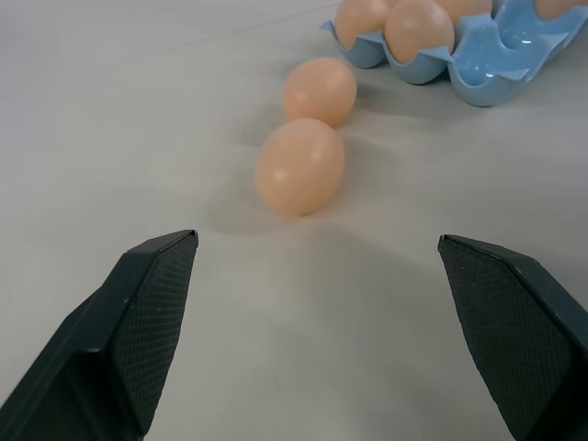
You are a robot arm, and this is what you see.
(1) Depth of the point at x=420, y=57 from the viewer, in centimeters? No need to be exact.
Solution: About 21cm
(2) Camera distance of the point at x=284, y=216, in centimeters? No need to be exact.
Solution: About 17cm
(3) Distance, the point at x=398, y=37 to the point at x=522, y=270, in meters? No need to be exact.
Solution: About 0.19m
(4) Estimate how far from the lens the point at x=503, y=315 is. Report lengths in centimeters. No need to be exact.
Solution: About 7cm
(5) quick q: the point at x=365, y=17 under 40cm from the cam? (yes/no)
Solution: Yes
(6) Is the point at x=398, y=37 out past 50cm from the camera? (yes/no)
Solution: No
